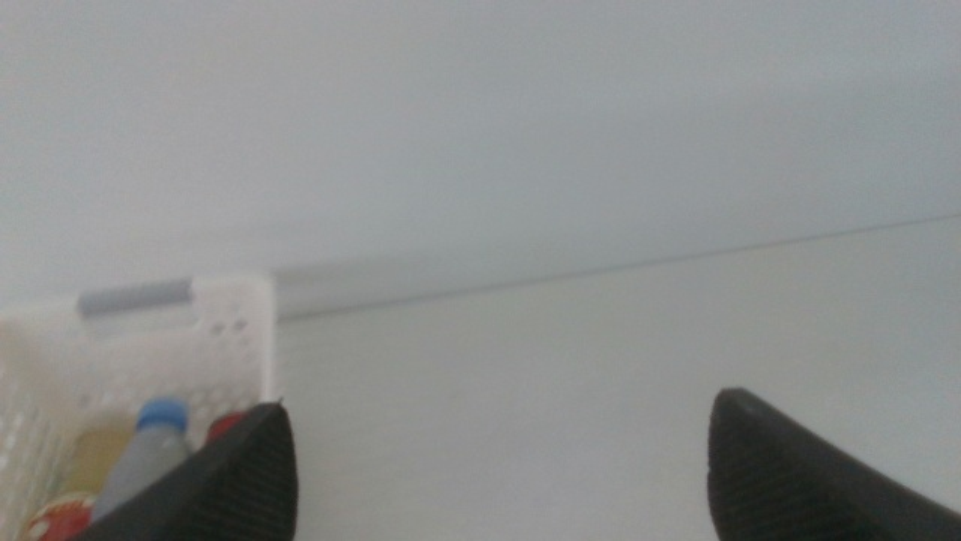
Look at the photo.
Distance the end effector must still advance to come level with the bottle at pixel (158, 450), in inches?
10.3 in
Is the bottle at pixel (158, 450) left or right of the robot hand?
left
